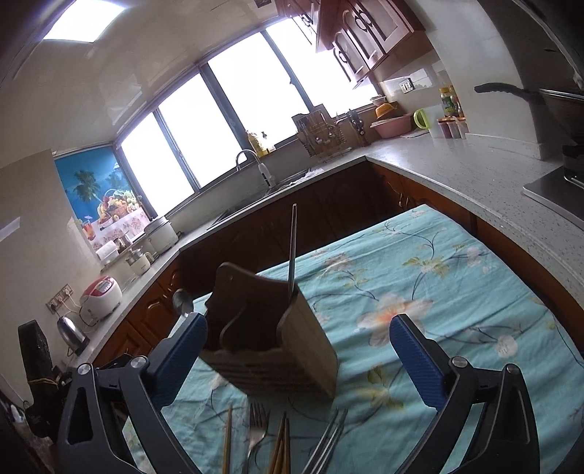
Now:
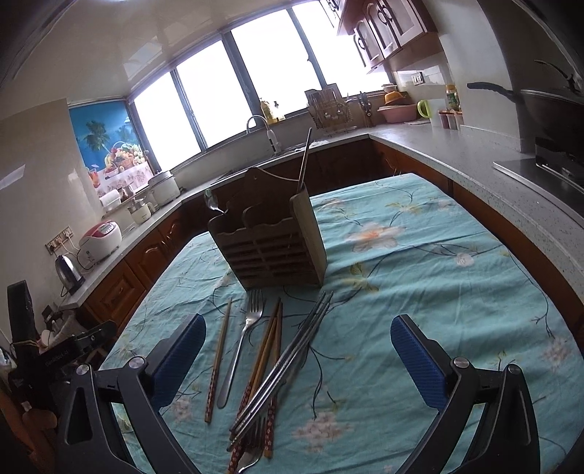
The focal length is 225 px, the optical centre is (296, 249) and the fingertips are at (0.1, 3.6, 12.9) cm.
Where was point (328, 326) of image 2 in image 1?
[343, 455]
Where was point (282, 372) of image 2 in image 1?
out of view
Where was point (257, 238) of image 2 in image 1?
[246, 363]
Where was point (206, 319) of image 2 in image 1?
[207, 427]
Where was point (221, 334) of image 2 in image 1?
[225, 449]
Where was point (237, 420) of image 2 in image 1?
out of view
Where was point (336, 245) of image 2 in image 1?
[348, 336]
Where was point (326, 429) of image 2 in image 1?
out of view
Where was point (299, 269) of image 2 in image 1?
[302, 389]
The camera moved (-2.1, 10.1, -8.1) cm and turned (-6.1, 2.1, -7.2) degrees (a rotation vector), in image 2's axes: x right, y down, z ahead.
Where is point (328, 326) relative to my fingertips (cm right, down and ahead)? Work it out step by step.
Same point in image 1: (343, 455)
Lens distortion: too large to triangulate
Estimated depth ≈ 25.1 cm
Right of the camera ≈ 3.8 cm
Down from the camera ≈ 9.1 cm
Offset = (right, down, depth) - fingertips = (3.8, 9.1, 25.1) - (0.1, 3.6, 12.9) = (3.7, 5.5, 12.2) cm
Would the fingertips close on that exact spot? no
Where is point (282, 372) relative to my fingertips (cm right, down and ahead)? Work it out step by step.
Same point in image 1: out of view, so can't triangulate
Estimated depth ≈ 21.0 cm
Right of the camera ≈ -1.4 cm
Down from the camera ≈ 12.9 cm
Offset = (right, down, depth) - fingertips = (-1.4, 12.9, 21.0) - (0.1, 3.6, 12.9) = (-1.5, 9.3, 8.1) cm
Would the fingertips close on that exact spot? no
